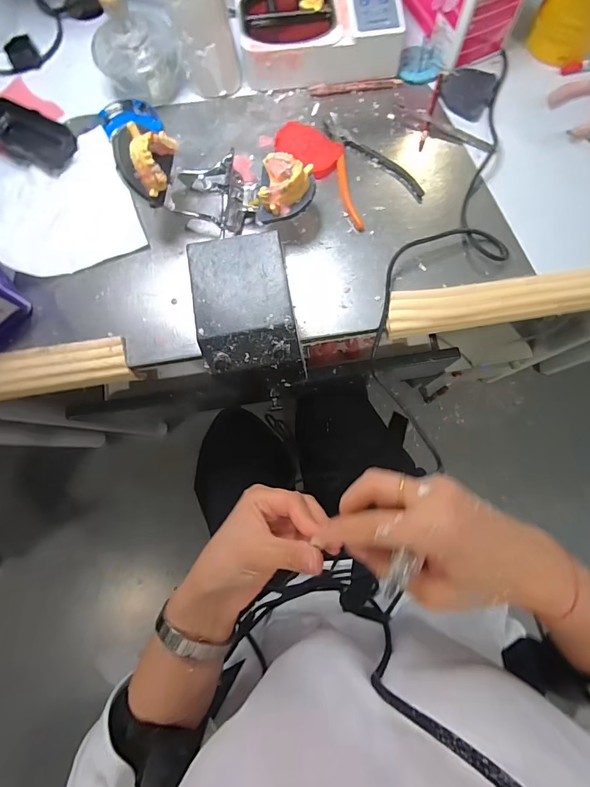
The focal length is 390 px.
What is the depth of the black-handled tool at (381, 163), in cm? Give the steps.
Opposite edges: (323, 121), (424, 195)
True span parallel to the image plane ≈ 14.9 cm
Span in the image = √((424 − 323)² + (195 − 121)²) = 125 px
Distance = focal length × true span ÷ span in the image = 390 × 14.9 ÷ 125 = 46.5 cm
